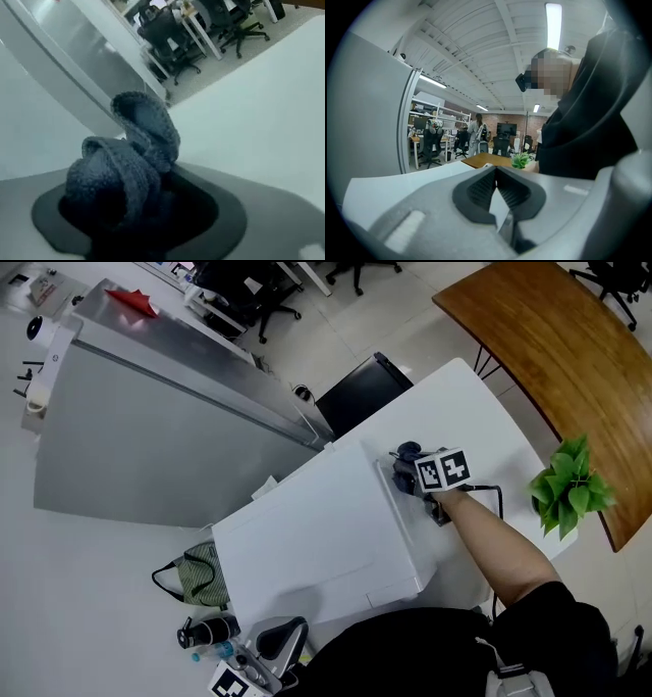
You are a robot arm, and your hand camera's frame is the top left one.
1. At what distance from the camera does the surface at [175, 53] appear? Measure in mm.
about 1623 millimetres
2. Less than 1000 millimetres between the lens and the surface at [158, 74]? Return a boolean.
false
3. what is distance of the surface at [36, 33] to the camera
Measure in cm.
about 25.8 centimetres
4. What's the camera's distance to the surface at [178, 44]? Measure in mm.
about 1555 millimetres
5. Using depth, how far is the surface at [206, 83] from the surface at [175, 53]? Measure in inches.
about 21.2 inches
